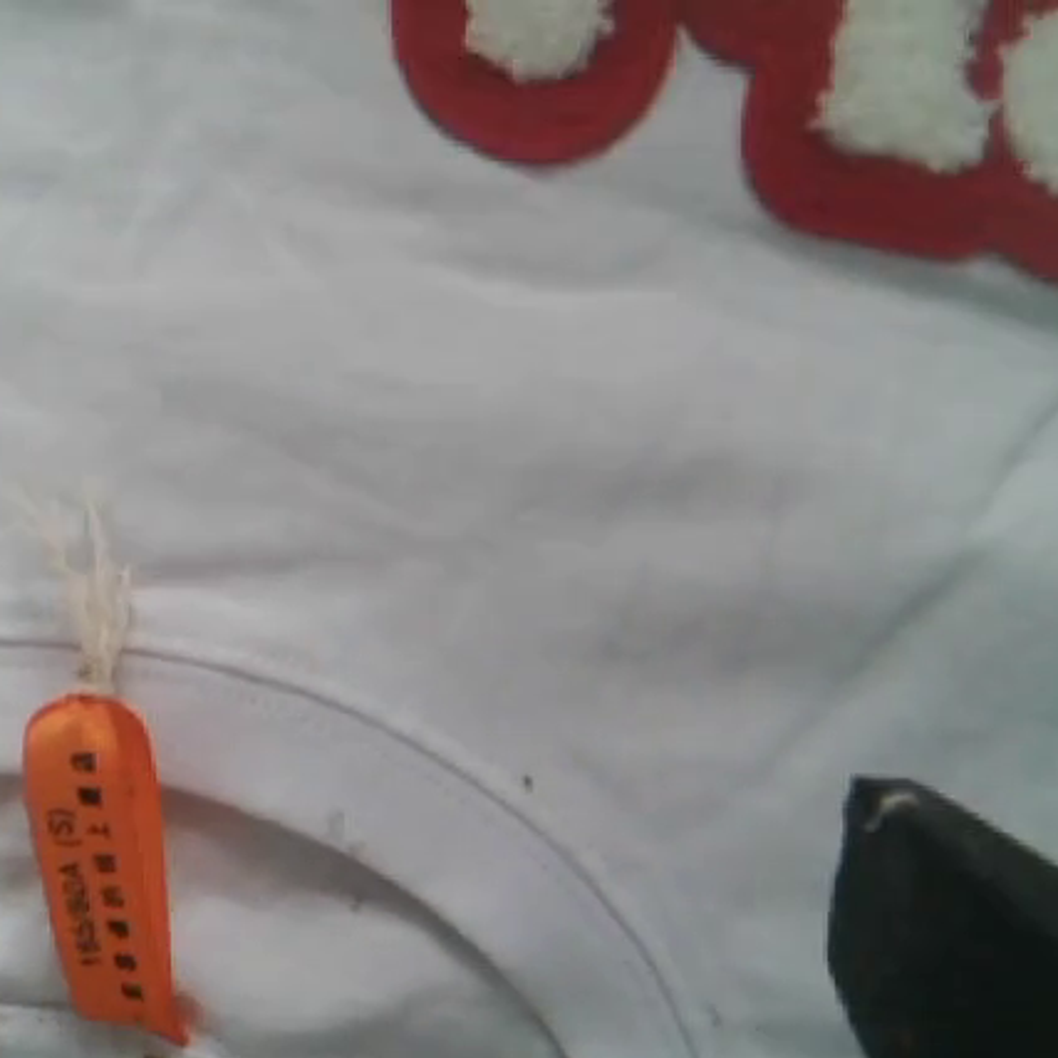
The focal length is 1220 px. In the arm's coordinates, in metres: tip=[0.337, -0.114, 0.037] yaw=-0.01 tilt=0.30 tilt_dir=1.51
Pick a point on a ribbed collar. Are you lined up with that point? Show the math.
Ribbed collar: at (360, 756)
Where the gripper would land: (360, 749)
Gap right in the image: about 0.000 m
Gap up in the image: about -0.001 m
Image right, in the arm's axes = (cos(yaw), sin(yaw)) = (cos(-0.01), sin(-0.01)) = (1.000, -0.010)
Image up, in the arm's axes = (-sin(yaw), cos(yaw)) = (0.010, 1.000)
Move = gap right * image right + gap up * image up = 0.000 * (1.000, -0.010) + (-0.001) * (0.010, 1.000) = (0.000, -0.001) m
Goal = tip + move = (0.337, -0.114) + (0.000, -0.001) = (0.337, -0.115) m
Distance to move = sqrt(0.000^2 + (-0.001)^2) = 0.001 m
Lined up (within 0.02 m)? 0.001 < 0.02, so yes
